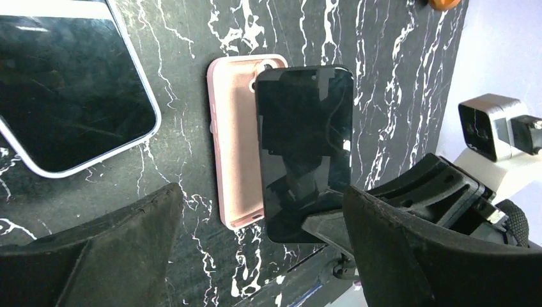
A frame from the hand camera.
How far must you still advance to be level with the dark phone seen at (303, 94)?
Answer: 0.075 m
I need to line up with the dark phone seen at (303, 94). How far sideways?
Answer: right 0.029 m
